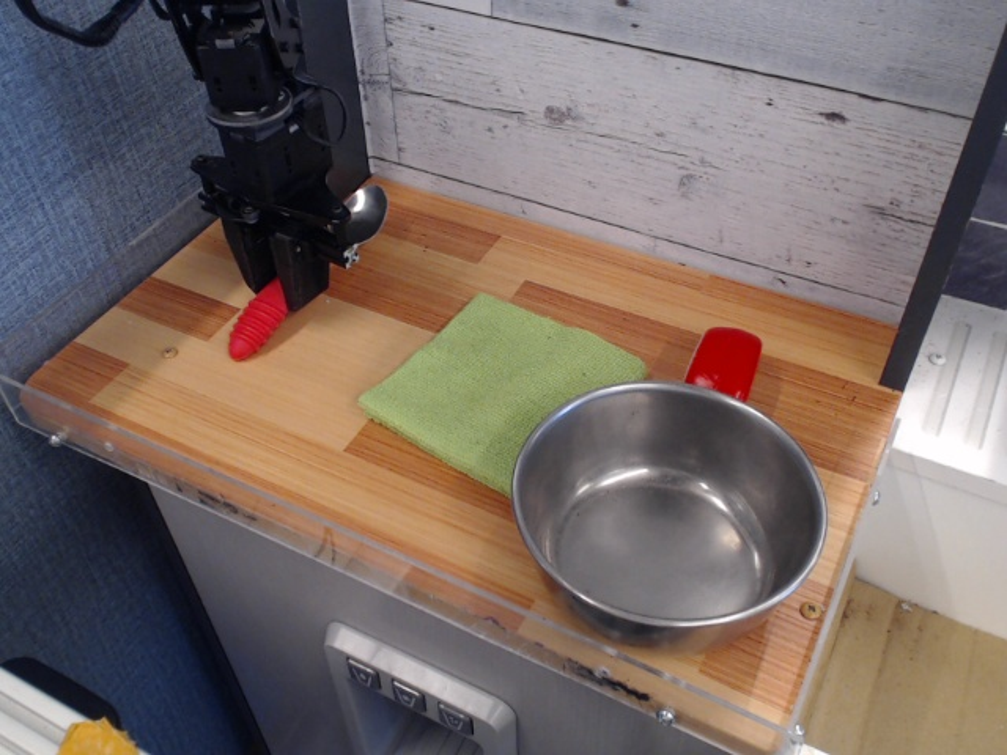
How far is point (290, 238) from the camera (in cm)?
46.8
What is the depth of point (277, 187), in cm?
46.2
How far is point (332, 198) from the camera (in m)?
0.465
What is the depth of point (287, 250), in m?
0.472
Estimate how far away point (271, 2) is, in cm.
40.5
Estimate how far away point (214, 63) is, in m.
0.421
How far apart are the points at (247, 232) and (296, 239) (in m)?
0.037
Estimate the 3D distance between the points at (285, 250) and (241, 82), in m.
0.084
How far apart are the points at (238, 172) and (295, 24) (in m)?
0.074
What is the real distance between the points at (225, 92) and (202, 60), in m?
0.016
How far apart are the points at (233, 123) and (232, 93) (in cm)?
1.3
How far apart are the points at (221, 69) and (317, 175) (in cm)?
7.5
